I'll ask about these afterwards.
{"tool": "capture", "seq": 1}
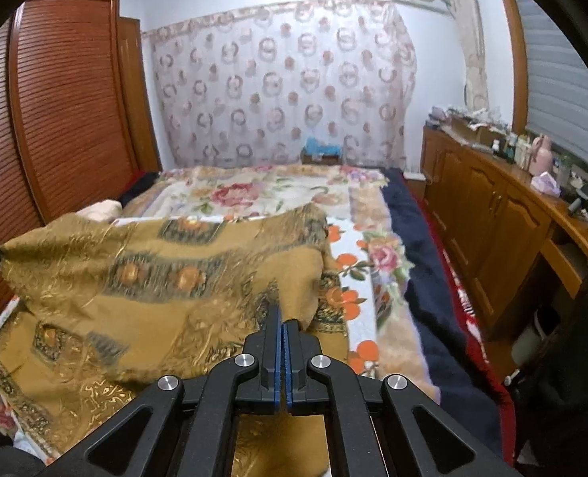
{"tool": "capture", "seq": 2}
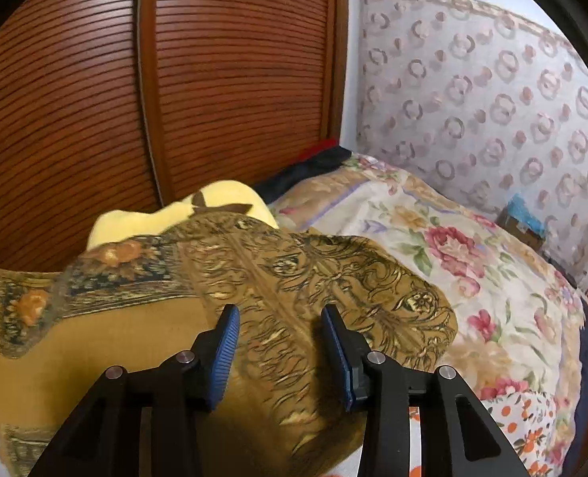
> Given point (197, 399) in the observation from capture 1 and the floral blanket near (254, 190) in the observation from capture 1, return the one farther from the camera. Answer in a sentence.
It's the floral blanket near (254, 190) in the observation from capture 1.
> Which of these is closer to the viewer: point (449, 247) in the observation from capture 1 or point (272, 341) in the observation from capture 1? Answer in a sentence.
Point (272, 341) in the observation from capture 1 sits closer.
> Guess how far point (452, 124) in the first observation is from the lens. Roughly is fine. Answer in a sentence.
It's 4 feet away.
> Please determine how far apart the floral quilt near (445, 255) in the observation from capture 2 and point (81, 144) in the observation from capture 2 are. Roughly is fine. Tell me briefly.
roughly 3 feet
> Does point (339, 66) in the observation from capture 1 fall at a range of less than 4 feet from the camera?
No.
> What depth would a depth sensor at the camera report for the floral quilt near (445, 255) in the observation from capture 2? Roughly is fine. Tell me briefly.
Close to 2 feet.
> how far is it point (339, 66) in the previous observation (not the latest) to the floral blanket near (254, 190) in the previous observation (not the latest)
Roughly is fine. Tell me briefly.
Best guess: 4 feet.
